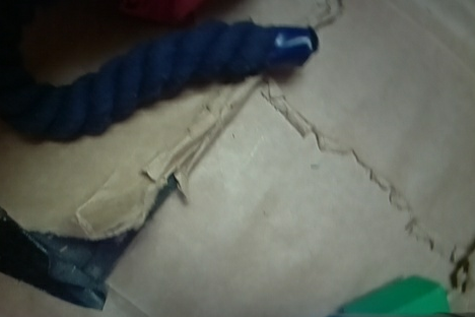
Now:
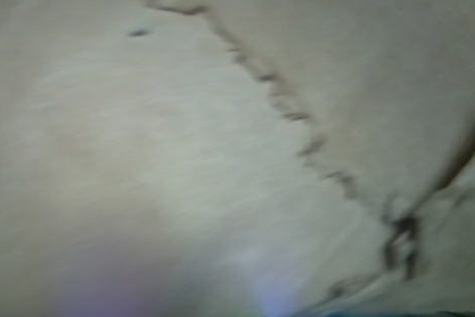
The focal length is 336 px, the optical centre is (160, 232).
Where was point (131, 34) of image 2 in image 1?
[311, 167]
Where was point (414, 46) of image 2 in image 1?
[466, 158]
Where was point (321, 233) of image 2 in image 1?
[417, 271]
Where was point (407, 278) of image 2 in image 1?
[463, 292]
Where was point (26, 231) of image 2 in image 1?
[257, 281]
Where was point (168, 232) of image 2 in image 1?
[336, 276]
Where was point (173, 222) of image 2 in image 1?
[338, 271]
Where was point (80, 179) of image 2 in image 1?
[287, 251]
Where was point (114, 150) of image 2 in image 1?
[305, 234]
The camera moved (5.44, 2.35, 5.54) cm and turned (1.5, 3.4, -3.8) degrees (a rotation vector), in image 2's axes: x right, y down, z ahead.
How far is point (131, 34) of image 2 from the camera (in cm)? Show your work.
In image 1: (311, 167)
Lens distortion: too large to triangulate
Estimated depth ≈ 6.7 cm
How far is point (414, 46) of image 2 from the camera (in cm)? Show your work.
In image 1: (466, 158)
Lens distortion: too large to triangulate
Estimated depth ≈ 6.7 cm
